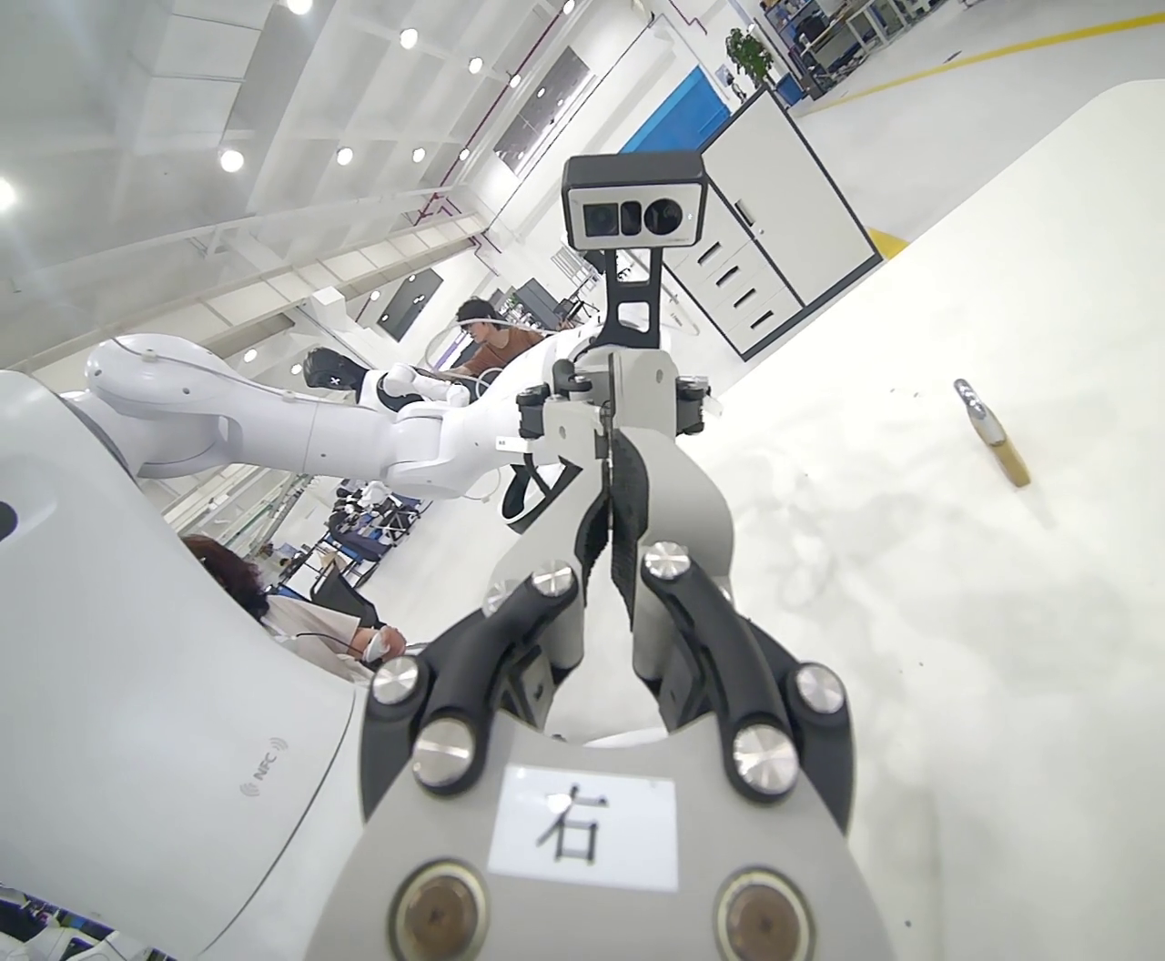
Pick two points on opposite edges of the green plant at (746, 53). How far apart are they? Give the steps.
Actual size ~ 60.3 cm
Edge pixels: (729, 36), (767, 74)
Size in the image = sqrt((767 - 729)**2 + (74 - 36)**2) = 54 px
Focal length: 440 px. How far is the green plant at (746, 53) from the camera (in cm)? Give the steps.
Distance from the camera = focal length * actual size / size in the image = 440 * 60.3 / 54 = 491.3 cm
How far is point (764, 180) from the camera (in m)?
1.67
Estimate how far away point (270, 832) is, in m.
0.26
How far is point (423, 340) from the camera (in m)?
5.99
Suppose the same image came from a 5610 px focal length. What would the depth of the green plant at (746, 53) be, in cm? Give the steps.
Distance from the camera = focal length * actual size / size in the image = 5610 * 60.3 / 54 = 6264.5 cm
